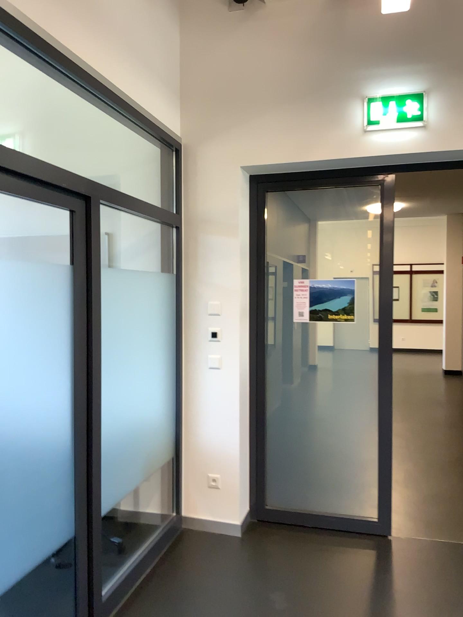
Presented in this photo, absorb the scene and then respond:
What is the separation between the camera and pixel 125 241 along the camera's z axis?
3592 mm

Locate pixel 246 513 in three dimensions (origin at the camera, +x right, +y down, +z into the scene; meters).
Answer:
(0.10, 1.44, 3.50)

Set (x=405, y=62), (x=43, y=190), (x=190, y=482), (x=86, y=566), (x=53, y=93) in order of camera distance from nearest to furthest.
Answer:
(x=43, y=190) → (x=86, y=566) → (x=405, y=62) → (x=190, y=482) → (x=53, y=93)

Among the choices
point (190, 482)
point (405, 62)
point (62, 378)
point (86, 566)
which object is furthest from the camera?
point (190, 482)

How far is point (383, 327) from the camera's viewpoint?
3.38m

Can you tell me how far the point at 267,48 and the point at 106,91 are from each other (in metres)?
1.34

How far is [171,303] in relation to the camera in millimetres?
3508

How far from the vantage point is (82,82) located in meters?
2.34

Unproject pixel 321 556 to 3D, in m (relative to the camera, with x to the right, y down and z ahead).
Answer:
(0.55, 1.54, 3.12)

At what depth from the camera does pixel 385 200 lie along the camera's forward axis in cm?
337

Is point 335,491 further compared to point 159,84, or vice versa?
point 335,491

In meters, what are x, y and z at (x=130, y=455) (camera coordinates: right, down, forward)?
(-0.55, 0.85, 2.84)

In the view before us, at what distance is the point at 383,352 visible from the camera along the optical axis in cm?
339

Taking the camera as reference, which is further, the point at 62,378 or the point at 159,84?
the point at 159,84

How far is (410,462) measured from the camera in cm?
465

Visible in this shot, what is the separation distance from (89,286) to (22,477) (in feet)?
2.79

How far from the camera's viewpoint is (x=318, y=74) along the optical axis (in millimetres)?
3238

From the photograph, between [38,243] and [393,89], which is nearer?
[393,89]

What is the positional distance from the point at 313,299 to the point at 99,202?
5.56ft

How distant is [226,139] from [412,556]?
9.38 ft

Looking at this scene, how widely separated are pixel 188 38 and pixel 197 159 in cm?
80

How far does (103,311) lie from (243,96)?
1765mm

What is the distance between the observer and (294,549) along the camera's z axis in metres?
3.20
